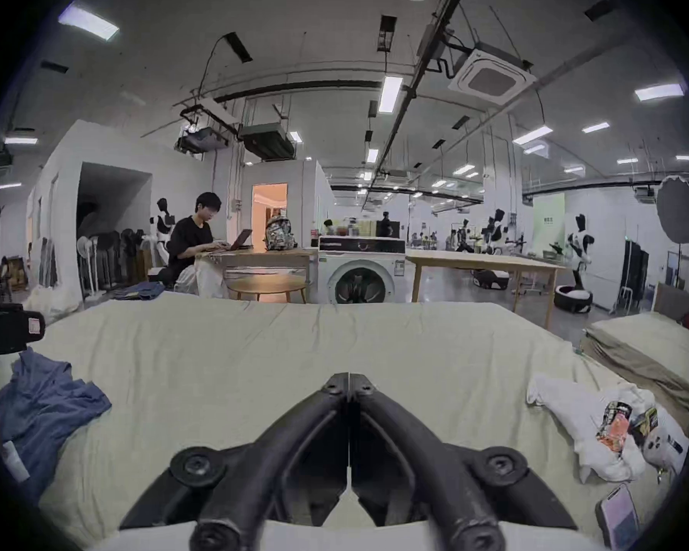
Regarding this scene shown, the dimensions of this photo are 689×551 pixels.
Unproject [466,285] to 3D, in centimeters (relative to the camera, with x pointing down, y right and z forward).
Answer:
(21.2, 257.6, 416.3)

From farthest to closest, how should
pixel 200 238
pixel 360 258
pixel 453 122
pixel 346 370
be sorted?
1. pixel 453 122
2. pixel 200 238
3. pixel 360 258
4. pixel 346 370

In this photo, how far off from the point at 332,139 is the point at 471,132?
200.67 inches

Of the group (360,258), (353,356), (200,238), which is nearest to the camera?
(353,356)

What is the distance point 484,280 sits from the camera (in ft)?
11.774

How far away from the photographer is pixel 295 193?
19.902ft

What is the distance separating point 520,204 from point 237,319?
7477mm

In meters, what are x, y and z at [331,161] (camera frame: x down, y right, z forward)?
(-4.574, -0.537, 8.037)

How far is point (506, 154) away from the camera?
4.800 meters

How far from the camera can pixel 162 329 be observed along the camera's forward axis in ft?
1.797

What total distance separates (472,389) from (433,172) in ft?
29.056

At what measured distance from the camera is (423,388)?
0.389m

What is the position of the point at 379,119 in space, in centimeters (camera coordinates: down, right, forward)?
(-549.4, 120.8, 639.6)

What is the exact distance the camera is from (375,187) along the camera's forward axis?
7767mm

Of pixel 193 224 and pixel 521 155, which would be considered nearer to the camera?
pixel 193 224

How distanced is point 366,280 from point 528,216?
6.713 metres

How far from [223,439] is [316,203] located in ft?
21.777

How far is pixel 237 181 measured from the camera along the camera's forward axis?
569.1cm

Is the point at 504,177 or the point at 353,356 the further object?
the point at 504,177

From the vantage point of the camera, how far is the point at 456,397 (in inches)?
13.73

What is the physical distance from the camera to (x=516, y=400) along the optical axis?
0.302 meters

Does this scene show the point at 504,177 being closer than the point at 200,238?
No

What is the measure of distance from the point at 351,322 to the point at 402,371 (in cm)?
29.9
